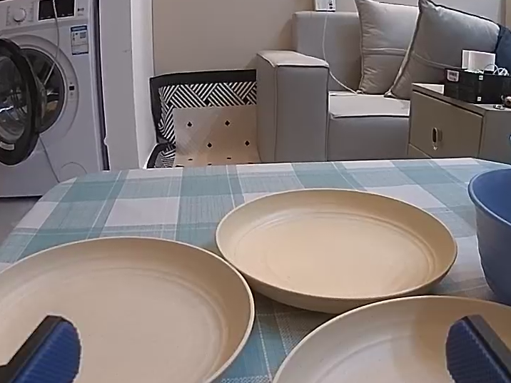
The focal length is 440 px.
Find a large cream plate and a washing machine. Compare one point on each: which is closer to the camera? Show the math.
Large cream plate: pixel (312, 249), depth ≈ 38.1 cm
Washing machine: pixel (23, 85), depth ≈ 133.2 cm
Compare the depths: 38.1 < 133.2
Answer: large cream plate
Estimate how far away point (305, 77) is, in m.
1.404
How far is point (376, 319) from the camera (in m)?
0.254
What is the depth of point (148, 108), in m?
1.966
